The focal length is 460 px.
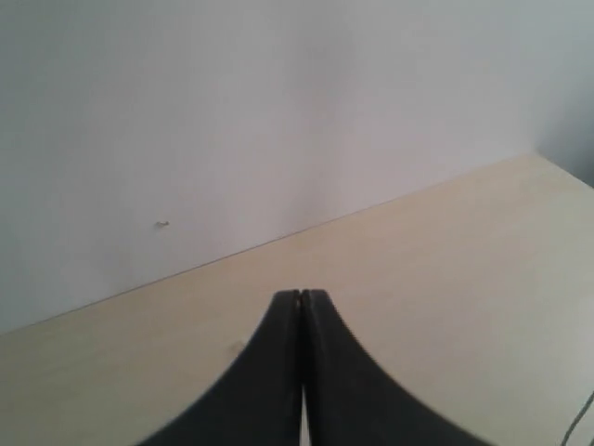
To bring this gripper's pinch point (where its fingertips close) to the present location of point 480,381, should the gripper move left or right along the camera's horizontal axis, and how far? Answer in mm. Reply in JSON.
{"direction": "right", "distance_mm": 265}

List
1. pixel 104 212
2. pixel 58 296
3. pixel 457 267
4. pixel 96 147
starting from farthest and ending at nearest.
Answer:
pixel 457 267, pixel 58 296, pixel 104 212, pixel 96 147

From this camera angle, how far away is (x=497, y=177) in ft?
3.430

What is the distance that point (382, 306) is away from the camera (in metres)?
0.765

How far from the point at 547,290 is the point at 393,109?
0.412m

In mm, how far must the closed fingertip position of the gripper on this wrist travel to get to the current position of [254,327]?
636

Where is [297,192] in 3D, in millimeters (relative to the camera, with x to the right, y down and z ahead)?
(4, -17, 825)

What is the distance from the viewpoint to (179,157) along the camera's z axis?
66.1 centimetres

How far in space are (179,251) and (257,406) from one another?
2.411 ft

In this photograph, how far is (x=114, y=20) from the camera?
51.4cm

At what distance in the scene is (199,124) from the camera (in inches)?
25.28

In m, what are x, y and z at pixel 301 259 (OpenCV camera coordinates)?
(0.011, 0.106, 0.842)

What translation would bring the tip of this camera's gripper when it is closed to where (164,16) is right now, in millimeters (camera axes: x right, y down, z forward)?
(-154, -248, 417)

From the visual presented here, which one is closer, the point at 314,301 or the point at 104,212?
the point at 314,301

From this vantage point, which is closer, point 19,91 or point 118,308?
point 19,91

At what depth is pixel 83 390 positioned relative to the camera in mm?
647

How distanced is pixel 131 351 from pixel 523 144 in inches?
37.71

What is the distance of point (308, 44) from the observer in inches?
25.65

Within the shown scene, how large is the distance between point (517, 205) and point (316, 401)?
3.307ft

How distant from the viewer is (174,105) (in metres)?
0.609

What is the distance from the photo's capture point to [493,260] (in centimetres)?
85.1

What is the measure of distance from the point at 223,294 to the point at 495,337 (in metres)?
0.444

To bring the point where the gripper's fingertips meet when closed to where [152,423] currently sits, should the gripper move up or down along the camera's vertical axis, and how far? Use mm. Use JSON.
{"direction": "down", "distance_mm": 262}

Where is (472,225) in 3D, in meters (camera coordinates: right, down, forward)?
(0.357, 0.046, 0.923)

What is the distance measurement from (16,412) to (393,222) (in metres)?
0.694

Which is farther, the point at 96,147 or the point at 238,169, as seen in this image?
the point at 238,169

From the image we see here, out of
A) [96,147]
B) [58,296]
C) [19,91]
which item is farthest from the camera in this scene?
[58,296]
